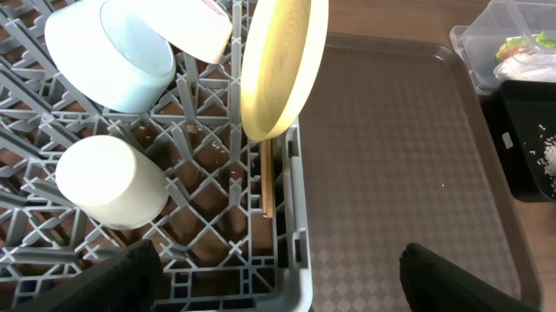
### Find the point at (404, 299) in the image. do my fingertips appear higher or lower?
The fingertips are higher in the image.

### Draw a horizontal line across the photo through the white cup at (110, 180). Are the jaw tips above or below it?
In the photo, the jaw tips are below the white cup at (110, 180).

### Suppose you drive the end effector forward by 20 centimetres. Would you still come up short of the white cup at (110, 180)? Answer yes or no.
no

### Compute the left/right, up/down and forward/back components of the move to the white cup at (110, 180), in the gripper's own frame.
Go 0.130 metres left, 0.040 metres down and 0.115 metres forward.

